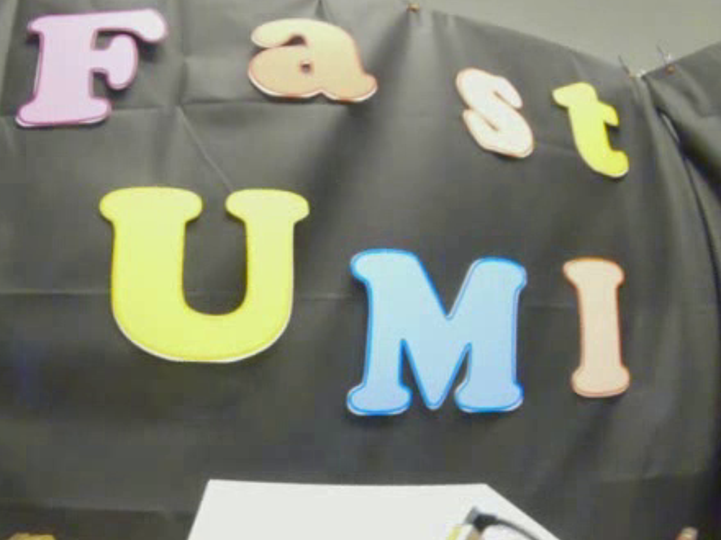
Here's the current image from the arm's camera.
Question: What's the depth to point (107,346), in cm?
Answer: 74.7

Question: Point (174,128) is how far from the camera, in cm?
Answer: 91.2

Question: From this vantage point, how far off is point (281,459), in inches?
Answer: 32.2

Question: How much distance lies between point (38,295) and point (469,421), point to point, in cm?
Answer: 81.1

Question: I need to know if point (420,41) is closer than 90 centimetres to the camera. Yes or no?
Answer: no

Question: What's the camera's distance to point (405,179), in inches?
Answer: 40.0

